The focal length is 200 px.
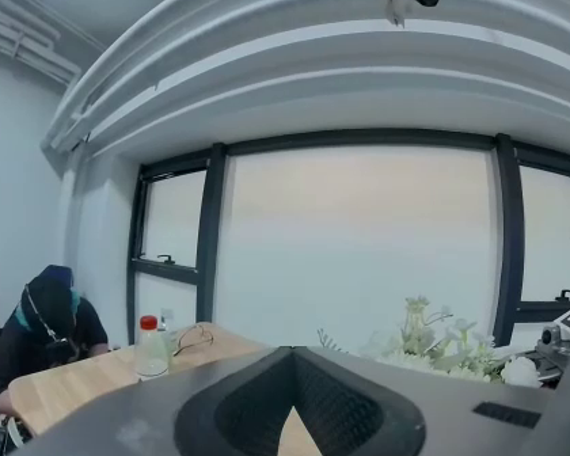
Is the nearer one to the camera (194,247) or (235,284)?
(235,284)

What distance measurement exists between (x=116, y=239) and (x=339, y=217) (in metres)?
1.676

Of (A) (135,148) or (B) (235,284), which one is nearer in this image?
(B) (235,284)

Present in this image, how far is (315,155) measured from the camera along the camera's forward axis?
3.647 feet

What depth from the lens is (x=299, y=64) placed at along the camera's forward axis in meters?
0.852

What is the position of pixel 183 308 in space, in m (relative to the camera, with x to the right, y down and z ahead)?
(-0.695, 0.542, 1.252)

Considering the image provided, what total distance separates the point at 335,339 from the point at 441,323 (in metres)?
0.530

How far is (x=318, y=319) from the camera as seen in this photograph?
0.975m

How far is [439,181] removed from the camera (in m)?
0.875

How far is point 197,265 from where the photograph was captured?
120.0 centimetres

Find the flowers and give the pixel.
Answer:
(440, 344)

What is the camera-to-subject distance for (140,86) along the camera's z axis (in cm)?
91.3

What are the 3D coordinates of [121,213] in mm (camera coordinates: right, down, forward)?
(-1333, -143, 1430)

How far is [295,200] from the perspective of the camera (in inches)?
43.87

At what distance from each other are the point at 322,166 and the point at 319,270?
55.8 centimetres

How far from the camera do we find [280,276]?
107.9 centimetres

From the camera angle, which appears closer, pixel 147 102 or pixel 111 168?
pixel 147 102

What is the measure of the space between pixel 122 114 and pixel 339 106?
4.844 feet
